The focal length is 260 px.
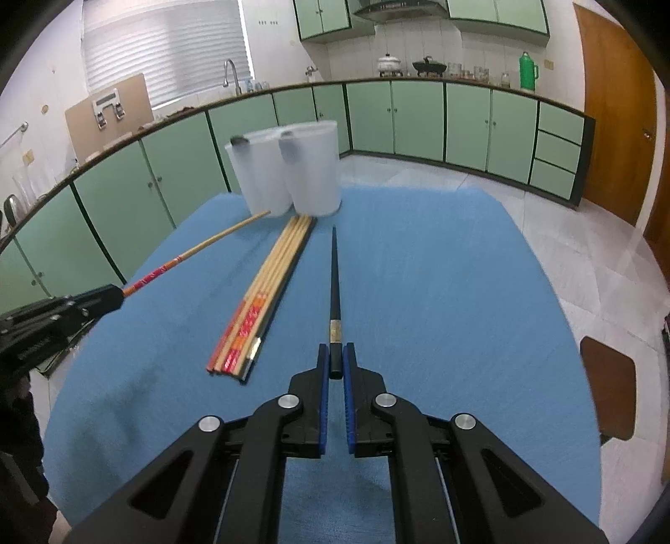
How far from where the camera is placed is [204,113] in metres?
1.117

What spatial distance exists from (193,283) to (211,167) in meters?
1.394

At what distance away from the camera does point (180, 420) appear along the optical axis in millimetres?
157

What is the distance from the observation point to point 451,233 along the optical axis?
0.952 feet

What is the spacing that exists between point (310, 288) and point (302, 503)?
0.615ft

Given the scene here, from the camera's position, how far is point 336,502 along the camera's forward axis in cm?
11.2

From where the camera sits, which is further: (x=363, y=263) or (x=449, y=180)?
(x=449, y=180)

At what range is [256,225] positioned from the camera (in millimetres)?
363

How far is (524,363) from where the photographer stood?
0.156 m

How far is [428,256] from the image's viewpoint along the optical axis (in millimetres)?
263

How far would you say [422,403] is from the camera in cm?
15.3

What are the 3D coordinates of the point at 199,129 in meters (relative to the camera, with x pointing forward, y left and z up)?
(1.146, 0.789, 0.907)

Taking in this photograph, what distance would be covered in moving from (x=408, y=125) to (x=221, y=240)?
211.0 cm

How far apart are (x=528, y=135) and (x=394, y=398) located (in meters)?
2.107

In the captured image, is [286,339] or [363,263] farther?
[363,263]

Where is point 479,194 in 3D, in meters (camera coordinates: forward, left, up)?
(0.371, -0.248, 0.155)

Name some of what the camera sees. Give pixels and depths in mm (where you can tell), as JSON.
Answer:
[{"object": "brown chair seat", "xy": [607, 389]}, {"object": "black chopstick", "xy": [334, 276]}, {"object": "blue cloth", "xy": [440, 272], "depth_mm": 242}]

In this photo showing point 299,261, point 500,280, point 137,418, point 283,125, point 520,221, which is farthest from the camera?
point 283,125
